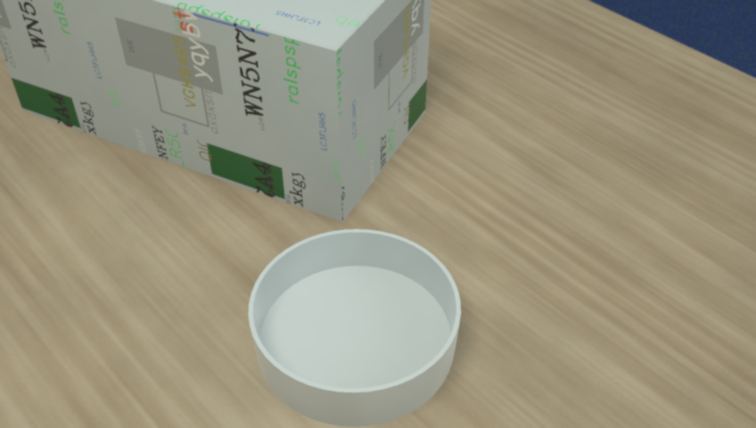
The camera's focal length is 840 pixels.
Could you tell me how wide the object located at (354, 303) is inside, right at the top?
Approximately 0.08 m.

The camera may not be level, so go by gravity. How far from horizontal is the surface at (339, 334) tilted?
Approximately 0 degrees.

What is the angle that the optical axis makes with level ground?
Approximately 43 degrees.

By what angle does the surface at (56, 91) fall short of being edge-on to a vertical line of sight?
Approximately 0 degrees.

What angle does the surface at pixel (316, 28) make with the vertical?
Approximately 90 degrees.

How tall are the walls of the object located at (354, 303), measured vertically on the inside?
Approximately 0.02 m.

